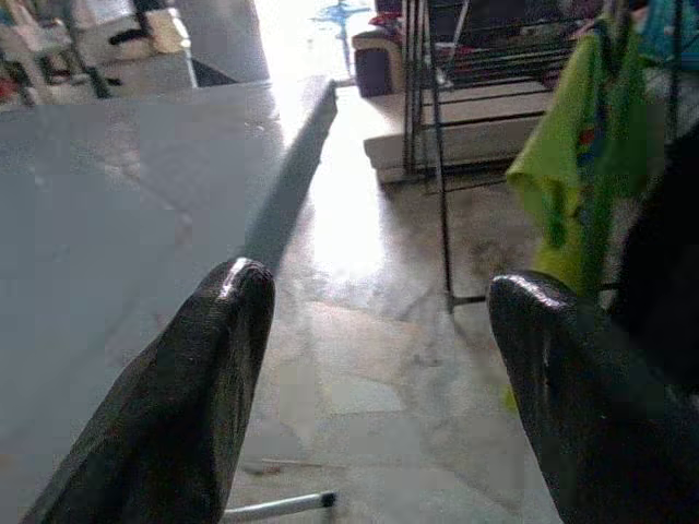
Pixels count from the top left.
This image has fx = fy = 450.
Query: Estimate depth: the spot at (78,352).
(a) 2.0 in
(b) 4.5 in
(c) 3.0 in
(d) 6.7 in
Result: (d)
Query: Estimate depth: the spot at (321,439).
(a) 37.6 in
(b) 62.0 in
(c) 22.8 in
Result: (a)
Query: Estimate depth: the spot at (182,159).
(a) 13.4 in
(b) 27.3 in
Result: (a)
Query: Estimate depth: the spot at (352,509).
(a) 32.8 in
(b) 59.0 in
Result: (a)
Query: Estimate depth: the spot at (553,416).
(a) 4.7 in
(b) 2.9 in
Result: (b)
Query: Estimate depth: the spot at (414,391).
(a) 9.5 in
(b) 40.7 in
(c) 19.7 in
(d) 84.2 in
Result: (b)
